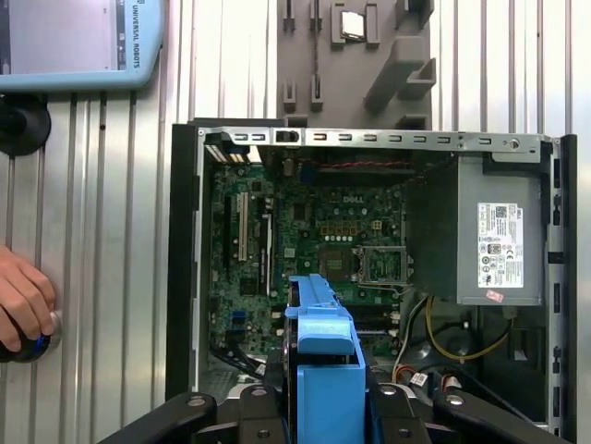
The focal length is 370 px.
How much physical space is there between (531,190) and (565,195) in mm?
27

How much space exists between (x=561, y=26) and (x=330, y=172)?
0.446 meters

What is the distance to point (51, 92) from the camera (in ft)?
1.585

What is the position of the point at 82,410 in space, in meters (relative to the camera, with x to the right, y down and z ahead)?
(-0.278, 0.243, 0.479)

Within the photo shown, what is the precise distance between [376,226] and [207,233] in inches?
8.18

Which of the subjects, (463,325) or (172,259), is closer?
(172,259)

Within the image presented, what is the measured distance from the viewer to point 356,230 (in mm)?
471

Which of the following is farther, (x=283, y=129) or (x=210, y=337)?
(x=210, y=337)

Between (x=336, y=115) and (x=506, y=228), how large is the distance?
10.08 inches

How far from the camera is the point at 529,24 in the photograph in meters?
0.508

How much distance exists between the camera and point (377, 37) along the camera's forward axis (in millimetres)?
483

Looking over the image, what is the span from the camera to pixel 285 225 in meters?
0.472

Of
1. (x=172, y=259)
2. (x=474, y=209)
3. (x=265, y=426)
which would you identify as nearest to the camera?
(x=265, y=426)

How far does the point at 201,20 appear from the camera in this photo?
499 millimetres

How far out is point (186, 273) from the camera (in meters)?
0.313

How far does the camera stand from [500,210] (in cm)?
33.5

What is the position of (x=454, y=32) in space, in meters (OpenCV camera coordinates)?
(0.225, -0.269, 0.506)

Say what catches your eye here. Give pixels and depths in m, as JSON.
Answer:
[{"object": "motherboard", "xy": [314, 240], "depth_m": 0.471}, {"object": "blue bracket", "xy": [326, 369], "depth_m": 0.118}]
